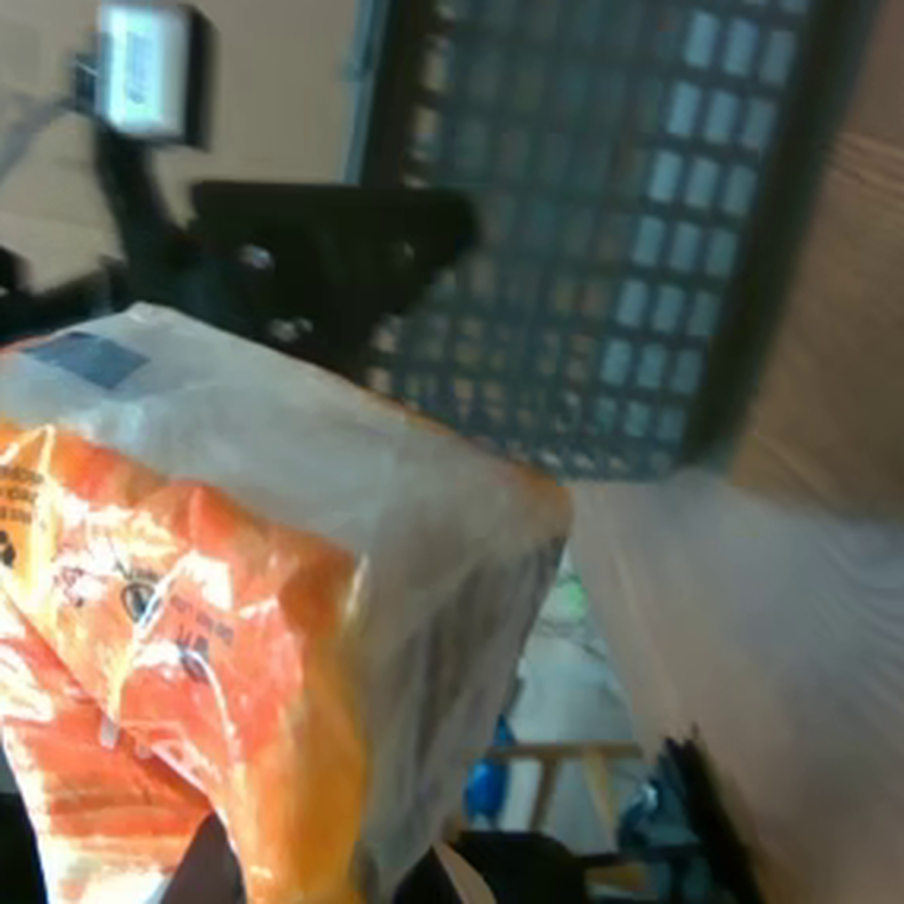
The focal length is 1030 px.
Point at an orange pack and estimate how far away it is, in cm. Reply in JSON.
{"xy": [260, 561], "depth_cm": 7.0}
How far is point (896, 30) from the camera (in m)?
0.513
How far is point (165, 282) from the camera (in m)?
0.293
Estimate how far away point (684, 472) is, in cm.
68.6
